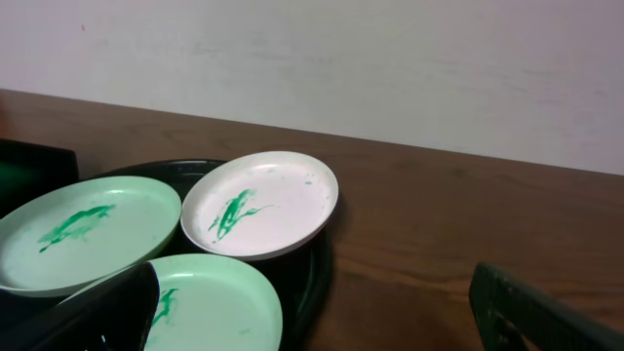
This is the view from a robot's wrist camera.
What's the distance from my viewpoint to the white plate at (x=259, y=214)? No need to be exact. 371 millimeters
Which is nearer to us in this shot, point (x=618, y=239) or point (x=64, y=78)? Point (x=618, y=239)
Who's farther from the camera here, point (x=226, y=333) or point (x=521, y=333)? Point (x=226, y=333)
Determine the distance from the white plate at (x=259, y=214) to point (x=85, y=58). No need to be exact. 624 millimeters
